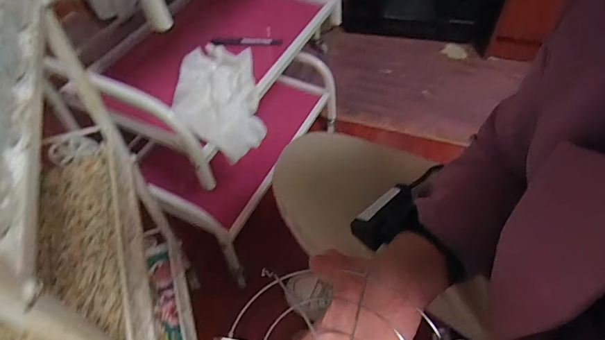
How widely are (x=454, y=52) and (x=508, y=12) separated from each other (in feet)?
0.686

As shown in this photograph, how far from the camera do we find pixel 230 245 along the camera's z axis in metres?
0.806

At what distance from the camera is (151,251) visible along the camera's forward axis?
740mm

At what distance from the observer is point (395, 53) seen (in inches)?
50.73

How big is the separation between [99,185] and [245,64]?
0.311m

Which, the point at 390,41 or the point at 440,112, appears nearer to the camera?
the point at 440,112

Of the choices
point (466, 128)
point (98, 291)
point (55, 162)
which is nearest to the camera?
point (98, 291)

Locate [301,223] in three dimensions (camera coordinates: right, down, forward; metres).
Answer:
(-0.001, 0.067, 0.512)

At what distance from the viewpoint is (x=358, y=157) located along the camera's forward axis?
0.502 meters

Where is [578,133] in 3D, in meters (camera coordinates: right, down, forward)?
(0.155, -0.020, 0.227)

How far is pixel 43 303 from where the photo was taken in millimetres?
229

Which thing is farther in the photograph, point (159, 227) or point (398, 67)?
point (398, 67)

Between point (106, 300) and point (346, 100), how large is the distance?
2.921 feet

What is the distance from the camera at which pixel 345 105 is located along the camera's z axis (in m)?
1.178

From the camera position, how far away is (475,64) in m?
1.270

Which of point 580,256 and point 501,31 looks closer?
point 580,256

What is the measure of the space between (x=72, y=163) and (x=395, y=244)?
441 mm

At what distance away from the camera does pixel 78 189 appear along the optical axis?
552 mm

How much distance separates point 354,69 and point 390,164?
2.609 feet

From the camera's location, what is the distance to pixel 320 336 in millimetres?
314

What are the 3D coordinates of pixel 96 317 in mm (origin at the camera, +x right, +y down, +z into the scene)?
(-226, 162, 445)

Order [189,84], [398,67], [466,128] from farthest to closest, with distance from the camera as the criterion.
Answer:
[398,67] → [466,128] → [189,84]
